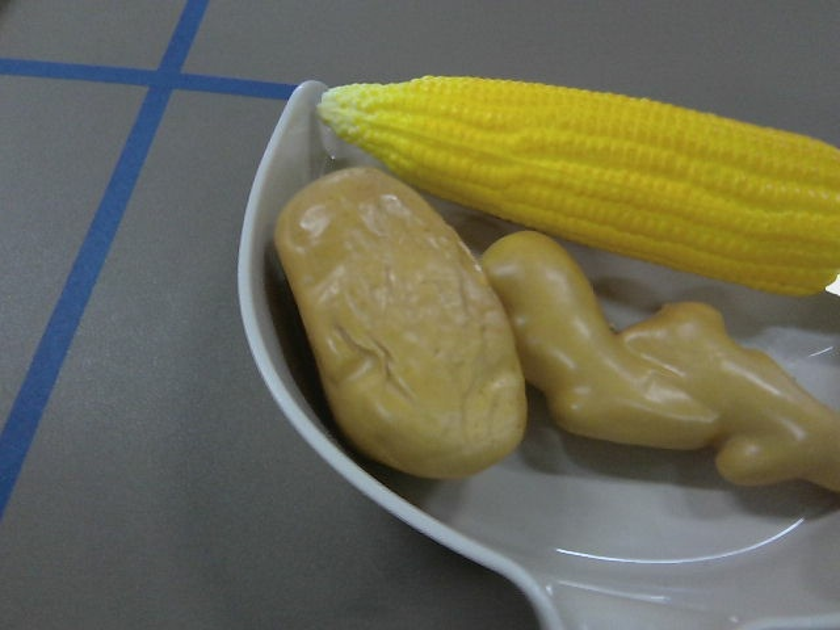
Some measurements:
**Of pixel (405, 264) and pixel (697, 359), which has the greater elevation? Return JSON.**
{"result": "pixel (405, 264)"}

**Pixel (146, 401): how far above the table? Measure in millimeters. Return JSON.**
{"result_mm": 0}

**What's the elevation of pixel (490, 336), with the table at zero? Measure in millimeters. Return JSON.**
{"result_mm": 53}

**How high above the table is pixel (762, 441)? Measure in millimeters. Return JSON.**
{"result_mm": 30}

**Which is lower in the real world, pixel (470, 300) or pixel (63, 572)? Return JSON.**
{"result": "pixel (63, 572)"}

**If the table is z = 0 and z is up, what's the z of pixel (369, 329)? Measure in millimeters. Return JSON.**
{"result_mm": 56}

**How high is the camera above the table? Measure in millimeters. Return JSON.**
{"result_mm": 190}

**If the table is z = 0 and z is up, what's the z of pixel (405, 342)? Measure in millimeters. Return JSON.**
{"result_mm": 55}

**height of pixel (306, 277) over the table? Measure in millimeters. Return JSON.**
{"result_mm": 56}

